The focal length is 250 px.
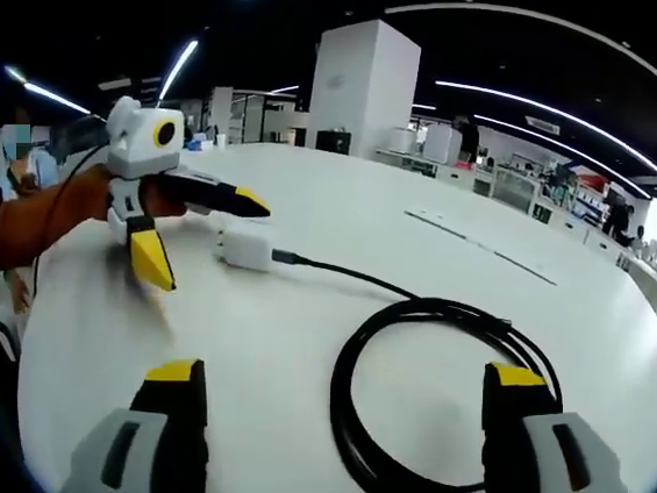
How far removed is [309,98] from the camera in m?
3.122

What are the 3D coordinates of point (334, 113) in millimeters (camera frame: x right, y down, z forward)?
(54, -1688, 2807)

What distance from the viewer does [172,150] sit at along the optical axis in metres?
0.200

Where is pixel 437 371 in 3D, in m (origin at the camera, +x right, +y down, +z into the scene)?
(0.069, 0.079, 0.132)

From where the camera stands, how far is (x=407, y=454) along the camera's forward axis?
0.083 metres

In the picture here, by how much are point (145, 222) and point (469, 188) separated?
2.380m

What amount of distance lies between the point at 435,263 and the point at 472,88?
5.292 metres

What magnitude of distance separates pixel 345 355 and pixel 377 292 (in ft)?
0.278

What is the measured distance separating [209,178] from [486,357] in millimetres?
312

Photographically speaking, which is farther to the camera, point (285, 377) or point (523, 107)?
point (523, 107)

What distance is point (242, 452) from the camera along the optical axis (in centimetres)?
7.9

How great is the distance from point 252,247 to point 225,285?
0.041 metres

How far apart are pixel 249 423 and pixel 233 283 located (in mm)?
123

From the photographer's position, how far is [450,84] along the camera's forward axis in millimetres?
3780

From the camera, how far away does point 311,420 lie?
0.101m

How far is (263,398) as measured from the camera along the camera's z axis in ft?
0.358

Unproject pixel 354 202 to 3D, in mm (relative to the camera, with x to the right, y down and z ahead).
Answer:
(46, -79, 442)

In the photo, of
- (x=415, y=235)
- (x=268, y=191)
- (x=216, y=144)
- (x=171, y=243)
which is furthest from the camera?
(x=216, y=144)

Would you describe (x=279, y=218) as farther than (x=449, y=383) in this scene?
Yes

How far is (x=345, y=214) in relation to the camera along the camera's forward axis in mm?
376

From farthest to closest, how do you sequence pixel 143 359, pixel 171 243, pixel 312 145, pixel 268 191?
pixel 312 145
pixel 268 191
pixel 171 243
pixel 143 359

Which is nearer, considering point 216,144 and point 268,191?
point 268,191

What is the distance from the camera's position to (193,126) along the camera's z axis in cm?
520.8
